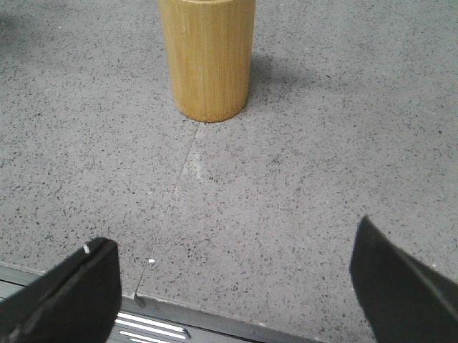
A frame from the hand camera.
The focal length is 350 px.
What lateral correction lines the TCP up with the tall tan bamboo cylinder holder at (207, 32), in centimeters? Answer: Left: 1.9 cm
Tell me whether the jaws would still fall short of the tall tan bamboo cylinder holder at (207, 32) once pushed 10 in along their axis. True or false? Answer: False
